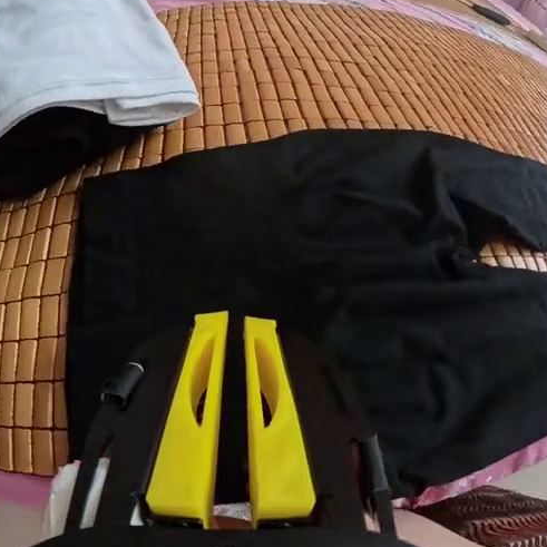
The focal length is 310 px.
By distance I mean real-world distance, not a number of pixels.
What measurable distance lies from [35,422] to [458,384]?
1.257ft

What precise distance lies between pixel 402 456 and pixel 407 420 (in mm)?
30

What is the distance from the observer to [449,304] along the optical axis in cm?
27.1

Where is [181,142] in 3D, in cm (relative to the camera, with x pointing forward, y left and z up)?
(35.7, 10.8, 16.2)

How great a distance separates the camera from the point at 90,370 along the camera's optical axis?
225mm

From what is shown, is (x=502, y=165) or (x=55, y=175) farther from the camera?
(x=502, y=165)

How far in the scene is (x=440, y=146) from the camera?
375 mm

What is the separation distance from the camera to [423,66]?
1.658 ft

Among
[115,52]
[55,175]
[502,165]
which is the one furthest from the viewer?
[502,165]

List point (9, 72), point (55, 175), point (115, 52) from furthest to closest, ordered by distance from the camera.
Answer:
point (55, 175) → point (115, 52) → point (9, 72)

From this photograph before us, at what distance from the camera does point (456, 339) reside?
25.8cm

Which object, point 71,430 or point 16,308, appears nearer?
point 71,430

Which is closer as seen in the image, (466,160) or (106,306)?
(106,306)

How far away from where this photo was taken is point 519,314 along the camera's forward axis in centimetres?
27.3

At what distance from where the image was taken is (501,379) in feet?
0.805

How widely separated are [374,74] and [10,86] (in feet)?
1.670

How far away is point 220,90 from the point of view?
1.340 feet

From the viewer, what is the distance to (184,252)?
27.7 centimetres

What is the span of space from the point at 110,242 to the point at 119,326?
8.7 cm

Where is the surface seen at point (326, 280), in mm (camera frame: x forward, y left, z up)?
(271, -46, -5)

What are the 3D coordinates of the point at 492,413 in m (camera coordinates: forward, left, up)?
(0.234, -0.208, -0.121)

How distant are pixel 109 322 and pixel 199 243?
10.7cm

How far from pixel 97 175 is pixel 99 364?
219 mm
